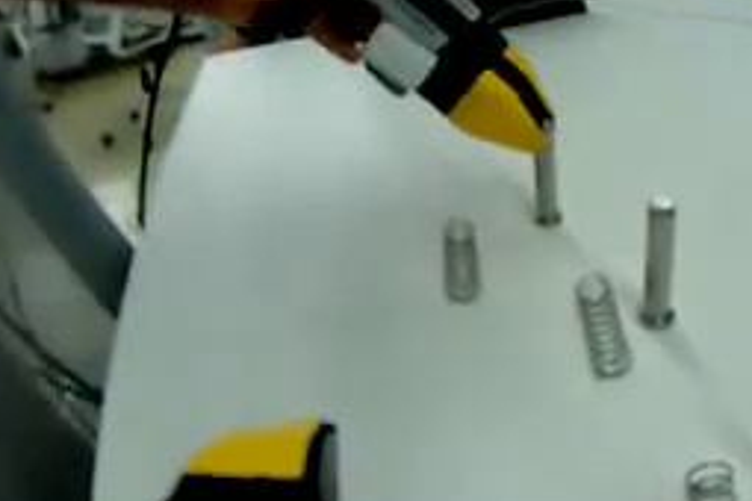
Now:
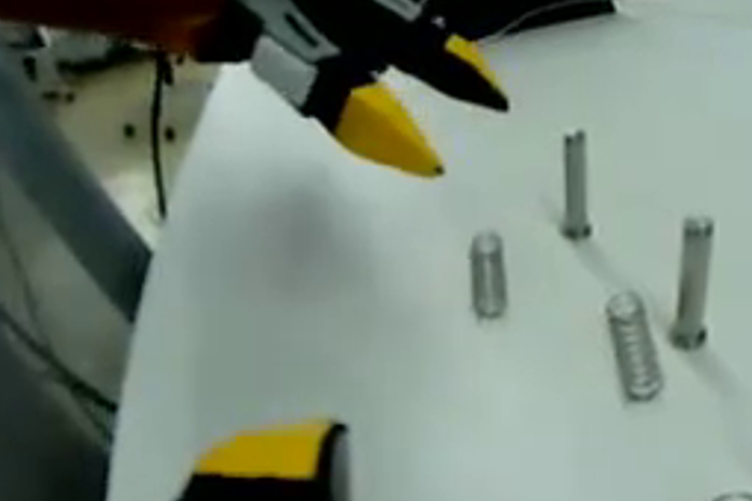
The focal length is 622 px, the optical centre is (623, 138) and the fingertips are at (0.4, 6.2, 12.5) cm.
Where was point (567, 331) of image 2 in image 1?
[538, 313]
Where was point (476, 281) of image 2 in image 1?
[449, 266]
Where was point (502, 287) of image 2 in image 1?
[475, 272]
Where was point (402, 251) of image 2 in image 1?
[378, 240]
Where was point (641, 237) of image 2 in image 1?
[609, 222]
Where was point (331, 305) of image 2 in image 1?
[311, 294]
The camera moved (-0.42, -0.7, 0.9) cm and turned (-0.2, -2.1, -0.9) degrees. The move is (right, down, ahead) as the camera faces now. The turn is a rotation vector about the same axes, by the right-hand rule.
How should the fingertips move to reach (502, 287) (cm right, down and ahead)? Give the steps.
Match in image 1: (475, 272)
Lens distortion: small
Without the rotation = (475, 272) rotated by (0.2, 2.1, 0.9) degrees = (497, 267)
Disparity in y = 267 - 287 = -20 px
Pixels from centre = 267 - 138 = 129 px
Depth = (focal length × move down - pixels from centre × move ahead) / disparity = (622 × (-0.7) - 129 × 0.9) / (-20) = (-435.4 - 116.1) / (-20) = -551.5 / (-20) = 27.6 cm
Right of the camera ≈ -5.5 cm
Down from the camera ≈ 6.8 cm
From the fingertips = (right, down, depth) - fingertips = (-5.5, 6.8, 27.6) - (0.4, 6.2, 12.5) = (-5.9, 0.6, 15.1) cm
Between the fingers? no
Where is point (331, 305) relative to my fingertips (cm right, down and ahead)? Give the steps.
Match in image 1: (311, 294)
Lens distortion: significant, but it mostly cancels in the depth
Without the rotation = (311, 294) rotated by (0.2, 2.1, 0.9) degrees = (337, 284)
Disparity in y = 284 - 305 = -21 px
Pixels from centre = 284 - 138 = 146 px
Depth = (focal length × move down - pixels from centre × move ahead) / disparity = (622 × (-0.7) - 146 × 0.9) / (-21) = (-435.4 - 131.4) / (-21) = -566.8 / (-21) = 27.0 cm
Right of the camera ≈ -14.1 cm
Down from the camera ≈ 8.1 cm
From the fingertips = (right, down, depth) - fingertips = (-14.1, 8.1, 27.0) - (0.4, 6.2, 12.5) = (-14.5, 1.9, 14.5) cm
Between the fingers? no
